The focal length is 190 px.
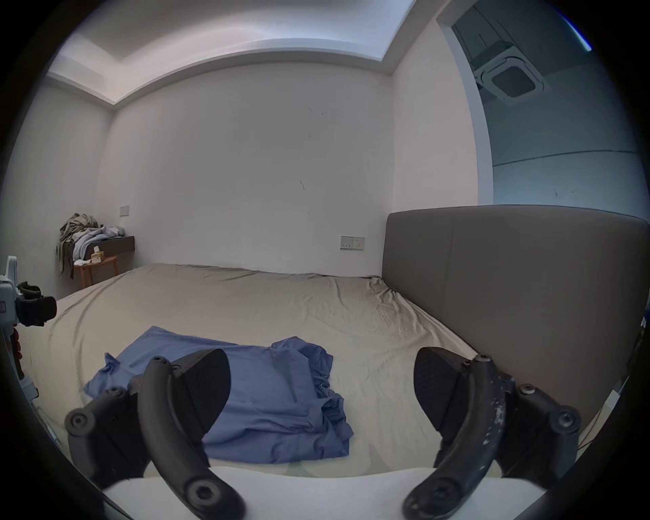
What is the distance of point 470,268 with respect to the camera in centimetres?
54.1

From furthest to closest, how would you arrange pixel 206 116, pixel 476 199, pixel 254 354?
pixel 206 116 → pixel 476 199 → pixel 254 354

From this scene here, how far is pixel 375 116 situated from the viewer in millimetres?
1221

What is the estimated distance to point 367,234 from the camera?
139.1 centimetres

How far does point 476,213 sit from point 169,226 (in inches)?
76.78

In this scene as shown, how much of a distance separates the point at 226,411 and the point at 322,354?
29.6cm

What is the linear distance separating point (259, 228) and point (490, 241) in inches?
51.97

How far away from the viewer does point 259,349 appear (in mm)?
511

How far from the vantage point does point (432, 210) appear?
0.794m

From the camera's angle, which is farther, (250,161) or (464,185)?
(250,161)

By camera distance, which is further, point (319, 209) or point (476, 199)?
point (319, 209)

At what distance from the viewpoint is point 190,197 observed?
47.59 inches

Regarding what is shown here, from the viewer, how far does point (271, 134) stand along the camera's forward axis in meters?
1.189

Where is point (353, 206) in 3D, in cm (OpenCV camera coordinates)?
(20.7, -39.2, 134.5)

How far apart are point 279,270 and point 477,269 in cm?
121.3

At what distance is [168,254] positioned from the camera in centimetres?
126.8

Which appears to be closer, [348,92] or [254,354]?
[254,354]

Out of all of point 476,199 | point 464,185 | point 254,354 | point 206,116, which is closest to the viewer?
point 254,354

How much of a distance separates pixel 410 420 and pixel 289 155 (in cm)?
151.2

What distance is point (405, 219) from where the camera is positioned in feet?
3.436

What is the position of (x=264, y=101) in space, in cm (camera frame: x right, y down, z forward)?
(-47.8, -125.2, 112.1)

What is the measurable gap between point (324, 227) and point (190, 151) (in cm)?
128.7

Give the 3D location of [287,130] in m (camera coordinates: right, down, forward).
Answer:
(-0.276, -0.958, 1.195)
